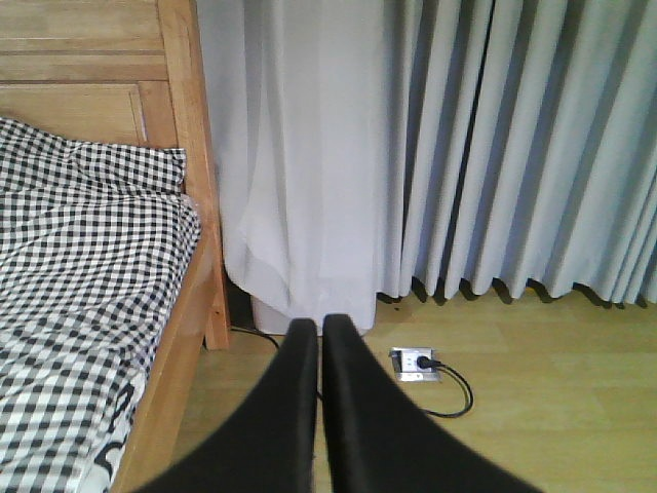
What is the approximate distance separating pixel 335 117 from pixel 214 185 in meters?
0.323

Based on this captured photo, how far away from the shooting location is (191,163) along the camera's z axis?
112.3 cm

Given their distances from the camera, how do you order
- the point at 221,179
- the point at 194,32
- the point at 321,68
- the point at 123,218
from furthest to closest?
the point at 221,179
the point at 321,68
the point at 194,32
the point at 123,218

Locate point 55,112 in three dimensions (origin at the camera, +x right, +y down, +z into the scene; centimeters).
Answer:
(-54.7, -23.7, 106.8)

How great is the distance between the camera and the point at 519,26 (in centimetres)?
124.7

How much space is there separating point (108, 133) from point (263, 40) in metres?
0.391

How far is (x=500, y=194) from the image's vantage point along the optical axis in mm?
1405

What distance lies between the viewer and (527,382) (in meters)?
1.328

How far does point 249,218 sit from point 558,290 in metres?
0.977

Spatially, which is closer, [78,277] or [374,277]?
[78,277]

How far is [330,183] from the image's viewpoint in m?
1.246

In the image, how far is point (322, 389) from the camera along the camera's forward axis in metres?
0.110

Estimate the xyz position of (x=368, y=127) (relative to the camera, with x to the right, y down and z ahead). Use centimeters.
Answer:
(11.6, -22.9, 118.7)

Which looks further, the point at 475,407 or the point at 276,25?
the point at 475,407

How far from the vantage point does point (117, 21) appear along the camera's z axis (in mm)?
988

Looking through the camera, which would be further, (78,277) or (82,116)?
(82,116)

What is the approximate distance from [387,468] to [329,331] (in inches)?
1.88

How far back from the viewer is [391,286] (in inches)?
60.44

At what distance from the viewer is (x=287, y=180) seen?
1.186 m

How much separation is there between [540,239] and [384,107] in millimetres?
662

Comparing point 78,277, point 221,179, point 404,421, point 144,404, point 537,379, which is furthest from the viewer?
point 537,379

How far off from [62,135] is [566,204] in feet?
4.335

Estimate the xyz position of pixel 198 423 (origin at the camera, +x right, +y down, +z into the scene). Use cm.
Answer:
(-28.1, 46.6, 120.6)
